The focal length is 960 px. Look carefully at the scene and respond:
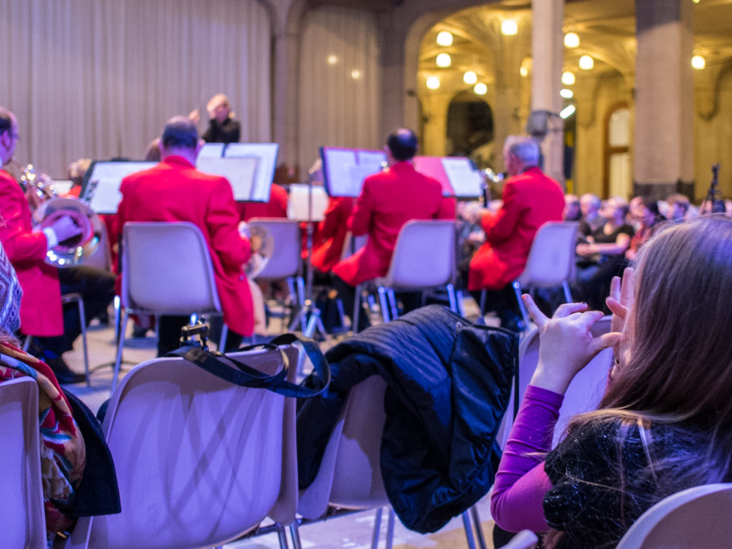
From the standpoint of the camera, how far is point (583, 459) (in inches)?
39.3

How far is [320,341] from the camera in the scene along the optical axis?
5731 mm

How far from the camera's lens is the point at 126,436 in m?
1.56

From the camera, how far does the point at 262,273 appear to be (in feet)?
18.0

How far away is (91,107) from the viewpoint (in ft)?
38.1

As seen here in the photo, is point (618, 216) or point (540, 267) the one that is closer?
point (540, 267)

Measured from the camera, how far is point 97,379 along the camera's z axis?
15.1 feet

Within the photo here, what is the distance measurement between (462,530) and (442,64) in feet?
51.2

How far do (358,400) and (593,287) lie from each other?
4.06 meters

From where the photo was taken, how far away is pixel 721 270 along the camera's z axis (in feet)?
3.12

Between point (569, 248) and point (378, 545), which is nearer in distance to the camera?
point (378, 545)

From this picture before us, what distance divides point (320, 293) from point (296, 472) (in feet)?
14.6

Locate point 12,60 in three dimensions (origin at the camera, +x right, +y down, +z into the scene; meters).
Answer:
(-3.86, -2.34, 10.80)

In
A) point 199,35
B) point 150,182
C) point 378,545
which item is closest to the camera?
point 378,545

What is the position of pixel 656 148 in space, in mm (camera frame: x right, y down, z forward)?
(3506, -1518, 11467)

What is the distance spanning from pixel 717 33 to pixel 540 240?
14.2m

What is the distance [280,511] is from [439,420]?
34 cm

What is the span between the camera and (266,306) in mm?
7060

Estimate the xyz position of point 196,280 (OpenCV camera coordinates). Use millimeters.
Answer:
(-652, 23, 3770)

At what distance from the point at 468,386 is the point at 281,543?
459 millimetres

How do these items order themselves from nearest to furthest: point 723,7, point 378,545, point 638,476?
point 638,476
point 378,545
point 723,7

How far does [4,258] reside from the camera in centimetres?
165

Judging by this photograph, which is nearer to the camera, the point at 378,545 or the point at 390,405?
the point at 390,405
